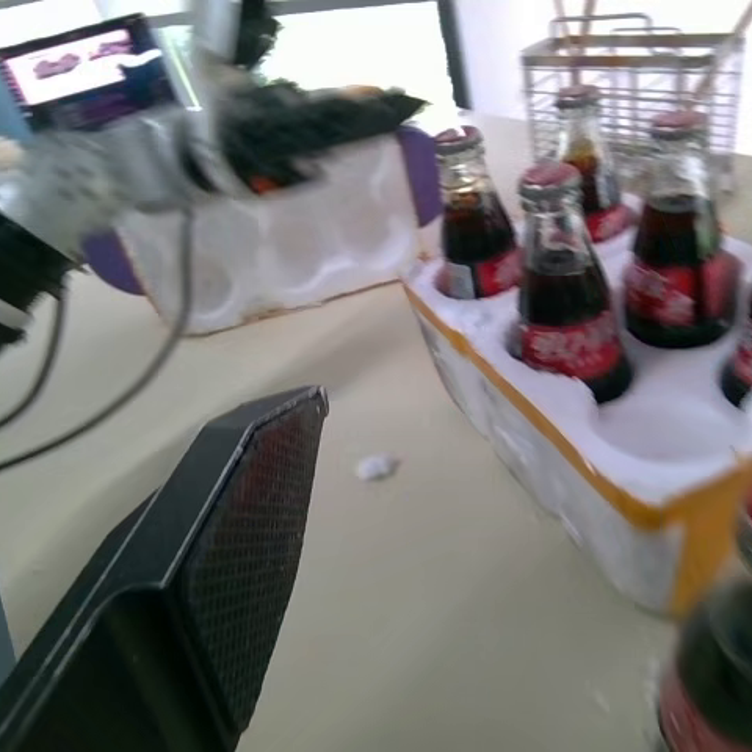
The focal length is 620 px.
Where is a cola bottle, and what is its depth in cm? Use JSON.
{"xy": [569, 332], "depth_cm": 30.1}
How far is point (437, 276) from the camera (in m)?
0.401
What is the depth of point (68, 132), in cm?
34.5
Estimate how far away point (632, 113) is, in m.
0.612
